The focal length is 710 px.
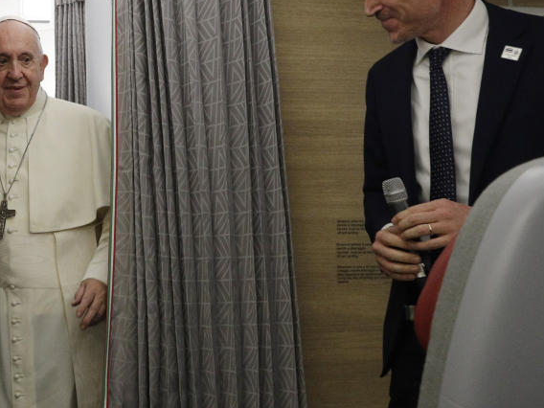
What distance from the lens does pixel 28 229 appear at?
99.5 inches

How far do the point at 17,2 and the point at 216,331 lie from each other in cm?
447

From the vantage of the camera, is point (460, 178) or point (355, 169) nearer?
point (460, 178)

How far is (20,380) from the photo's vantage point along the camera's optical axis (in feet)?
7.98

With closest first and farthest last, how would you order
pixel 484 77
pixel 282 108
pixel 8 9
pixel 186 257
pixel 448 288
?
pixel 448 288
pixel 484 77
pixel 186 257
pixel 282 108
pixel 8 9

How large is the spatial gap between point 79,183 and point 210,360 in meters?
0.84

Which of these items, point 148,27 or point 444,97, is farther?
point 148,27

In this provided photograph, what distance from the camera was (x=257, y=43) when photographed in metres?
2.62

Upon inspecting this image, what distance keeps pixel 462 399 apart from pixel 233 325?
1.61m

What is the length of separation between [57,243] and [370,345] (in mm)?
1312

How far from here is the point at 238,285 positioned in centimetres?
248

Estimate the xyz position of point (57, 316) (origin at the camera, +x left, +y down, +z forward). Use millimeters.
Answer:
(764, 403, 2486)

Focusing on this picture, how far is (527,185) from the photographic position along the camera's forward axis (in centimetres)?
85

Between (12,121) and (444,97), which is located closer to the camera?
(444,97)

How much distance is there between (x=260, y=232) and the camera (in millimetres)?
2541

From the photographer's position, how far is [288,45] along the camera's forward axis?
2948 millimetres

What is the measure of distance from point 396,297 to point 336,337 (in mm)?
876

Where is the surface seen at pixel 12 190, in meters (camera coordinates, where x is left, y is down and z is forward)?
(0.97, -0.05, 2.58)

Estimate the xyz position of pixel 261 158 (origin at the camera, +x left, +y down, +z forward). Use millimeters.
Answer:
(38, -165, 2584)

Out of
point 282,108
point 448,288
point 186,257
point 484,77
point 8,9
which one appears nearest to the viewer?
point 448,288

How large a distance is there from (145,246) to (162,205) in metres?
0.15

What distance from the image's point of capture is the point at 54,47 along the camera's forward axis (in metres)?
5.26

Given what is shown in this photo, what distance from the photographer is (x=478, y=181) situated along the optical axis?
1.97 metres
